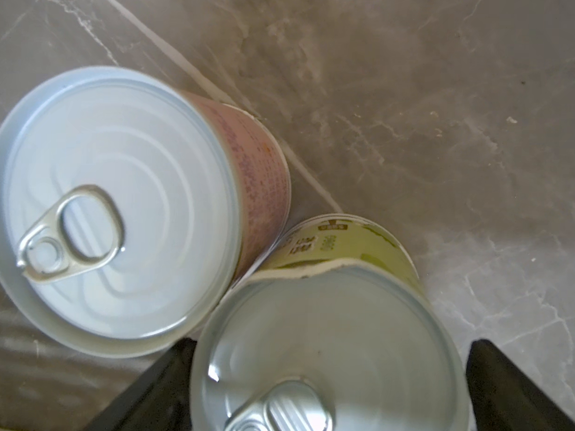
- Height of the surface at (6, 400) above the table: 0.0 centimetres.
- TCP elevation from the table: 5.4 centimetres.
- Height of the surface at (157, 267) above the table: 6.1 centimetres.
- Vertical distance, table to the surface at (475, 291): 0.0 centimetres.
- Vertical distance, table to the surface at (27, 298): 6.1 centimetres.
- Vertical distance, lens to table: 14.5 centimetres.
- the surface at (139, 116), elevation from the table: 6.2 centimetres.
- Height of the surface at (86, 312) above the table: 6.0 centimetres.
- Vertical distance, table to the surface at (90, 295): 6.0 centimetres.
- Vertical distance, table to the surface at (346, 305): 6.5 centimetres.
